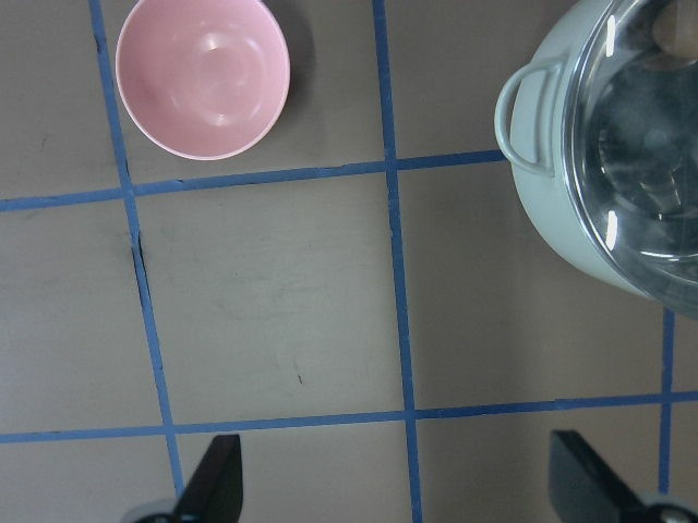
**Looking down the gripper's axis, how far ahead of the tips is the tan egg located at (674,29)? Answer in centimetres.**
About 20.3 cm.

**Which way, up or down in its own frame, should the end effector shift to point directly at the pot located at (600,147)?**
The gripper should go up.

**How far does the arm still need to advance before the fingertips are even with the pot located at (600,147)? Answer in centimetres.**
Close to 24.6 cm.

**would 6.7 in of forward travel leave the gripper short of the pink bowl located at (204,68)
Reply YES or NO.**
YES.

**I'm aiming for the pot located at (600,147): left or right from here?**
Looks like right.

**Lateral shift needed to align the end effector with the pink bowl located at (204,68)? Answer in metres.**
Looks like 0.136 m to the left.

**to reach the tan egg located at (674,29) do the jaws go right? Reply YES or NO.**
YES.

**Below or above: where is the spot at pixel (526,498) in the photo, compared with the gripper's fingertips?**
The spot at pixel (526,498) appears below the gripper's fingertips in the photo.

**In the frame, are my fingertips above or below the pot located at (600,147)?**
In the frame, the fingertips are below the pot located at (600,147).

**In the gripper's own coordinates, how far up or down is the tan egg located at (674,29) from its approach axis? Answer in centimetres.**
Move the gripper 19.7 cm up.

